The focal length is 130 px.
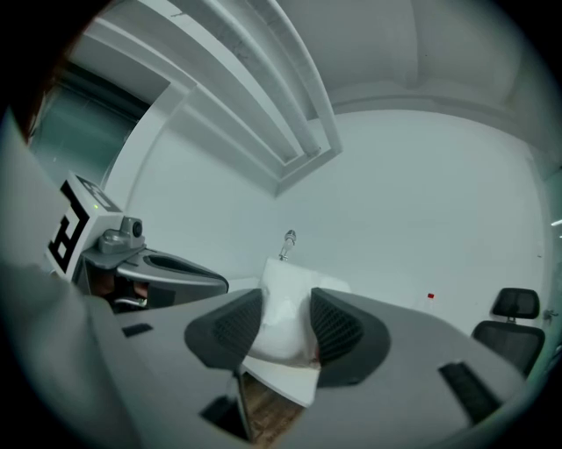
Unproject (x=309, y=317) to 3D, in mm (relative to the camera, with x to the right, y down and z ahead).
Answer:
(24, 86, 104)

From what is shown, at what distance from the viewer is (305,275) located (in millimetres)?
125

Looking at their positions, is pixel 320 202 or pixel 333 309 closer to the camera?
pixel 333 309

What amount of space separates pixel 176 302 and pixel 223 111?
104.3 centimetres

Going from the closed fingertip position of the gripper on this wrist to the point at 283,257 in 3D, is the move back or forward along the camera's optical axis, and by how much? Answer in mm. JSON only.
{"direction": "forward", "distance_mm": 686}

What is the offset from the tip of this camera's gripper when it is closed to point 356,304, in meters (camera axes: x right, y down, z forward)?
(0.054, -0.001, -0.037)

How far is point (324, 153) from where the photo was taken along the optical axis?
0.994 m

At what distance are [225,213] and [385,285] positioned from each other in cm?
103.8

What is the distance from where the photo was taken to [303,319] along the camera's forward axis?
0.103 m

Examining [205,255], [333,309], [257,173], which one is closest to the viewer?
[333,309]

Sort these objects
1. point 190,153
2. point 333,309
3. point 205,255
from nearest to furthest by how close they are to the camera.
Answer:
1. point 333,309
2. point 190,153
3. point 205,255

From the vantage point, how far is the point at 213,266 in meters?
0.750

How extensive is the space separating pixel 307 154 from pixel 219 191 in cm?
77.8

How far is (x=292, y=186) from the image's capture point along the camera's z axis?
1.086 m

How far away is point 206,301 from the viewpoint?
2.87 inches

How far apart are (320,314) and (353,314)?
0.041 metres

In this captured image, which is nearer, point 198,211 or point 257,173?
point 198,211

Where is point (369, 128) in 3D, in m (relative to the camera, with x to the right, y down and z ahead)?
(0.693, -0.765, 0.820)

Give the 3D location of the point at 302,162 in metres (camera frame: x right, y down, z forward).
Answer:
(0.169, -0.531, 1.093)

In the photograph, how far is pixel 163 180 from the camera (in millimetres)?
499

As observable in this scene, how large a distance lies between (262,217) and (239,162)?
449 millimetres

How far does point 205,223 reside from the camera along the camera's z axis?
69.6 centimetres

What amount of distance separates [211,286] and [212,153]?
0.825m

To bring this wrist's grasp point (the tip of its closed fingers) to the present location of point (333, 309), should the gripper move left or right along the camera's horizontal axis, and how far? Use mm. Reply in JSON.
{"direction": "right", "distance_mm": 41}

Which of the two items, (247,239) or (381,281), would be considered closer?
(381,281)

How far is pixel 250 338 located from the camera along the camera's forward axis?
0.088 metres

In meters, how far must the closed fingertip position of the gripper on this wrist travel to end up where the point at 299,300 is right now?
0.028
